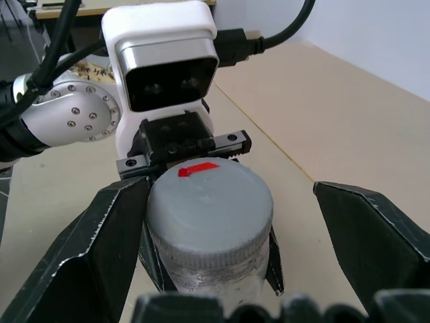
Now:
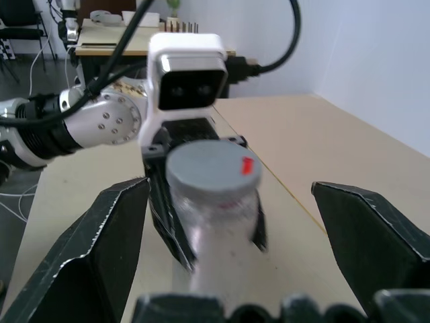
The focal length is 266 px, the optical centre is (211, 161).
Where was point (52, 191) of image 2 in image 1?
[31, 187]
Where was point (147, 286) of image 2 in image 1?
[148, 284]
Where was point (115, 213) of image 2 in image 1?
on the gripper
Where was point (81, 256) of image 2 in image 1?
on the gripper
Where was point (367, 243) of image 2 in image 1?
on the gripper
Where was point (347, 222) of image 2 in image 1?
on the gripper
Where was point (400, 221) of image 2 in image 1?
on the gripper
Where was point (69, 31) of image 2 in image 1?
out of view
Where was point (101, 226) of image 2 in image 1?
on the gripper
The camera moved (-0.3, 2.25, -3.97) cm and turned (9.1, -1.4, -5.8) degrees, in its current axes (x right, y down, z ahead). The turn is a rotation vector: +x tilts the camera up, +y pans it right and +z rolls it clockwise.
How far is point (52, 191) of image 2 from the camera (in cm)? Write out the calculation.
Match in image 1: (31, 187)
Lens distortion: small
Without the rotation = (31, 187) rotated by (-9.1, 1.4, 5.8) degrees = (33, 211)
Parallax in y = 211 - 191 = 20 px
Pixels from centre = 211 - 161 = 50 px
Depth = (focal length * move down - pixels from centre * move ahead) / parallax = (266 * 2.25 - 50 * (-3.97)) / 20 = (598.5 - (-198.5)) / 20 = 797 / 20 = 39.9 cm
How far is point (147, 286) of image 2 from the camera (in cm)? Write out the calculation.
Match in image 1: (148, 284)
Lens distortion: small
Without the rotation = (148, 284) rotated by (-9.1, 1.4, 5.8) degrees = (134, 331)
Parallax in y = 331 - 286 = 45 px
Pixels from centre = 331 - 161 = 170 px
Depth = (focal length * move down - pixels from centre * move ahead) / parallax = (266 * 2.25 - 170 * (-3.97)) / 45 = (598.5 - (-674.9)) / 45 = 1273.4 / 45 = 28.3 cm
